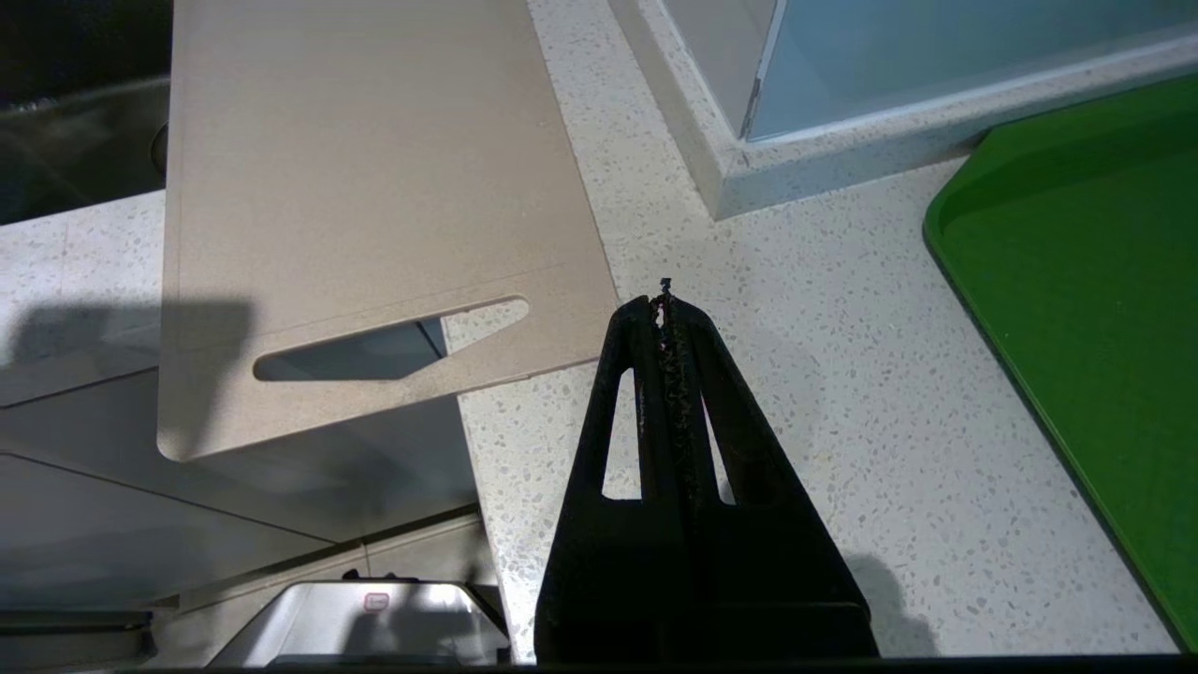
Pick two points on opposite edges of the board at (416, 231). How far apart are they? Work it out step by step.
Actual span ≈ 25.0 cm
Opposite edges: (165, 231), (597, 231)
Apparent span = 597 − 165 = 432 px
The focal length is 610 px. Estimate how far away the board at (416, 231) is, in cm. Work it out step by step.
Distance = focal length × actual span / apparent span = 610 × 25.0 / 432 = 35.3 cm
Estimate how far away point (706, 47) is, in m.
0.33
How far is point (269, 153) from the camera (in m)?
0.37
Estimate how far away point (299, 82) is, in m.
0.40
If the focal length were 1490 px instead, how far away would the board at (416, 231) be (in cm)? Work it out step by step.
Distance = focal length × actual span / apparent span = 1490 × 25.0 / 432 = 86.2 cm
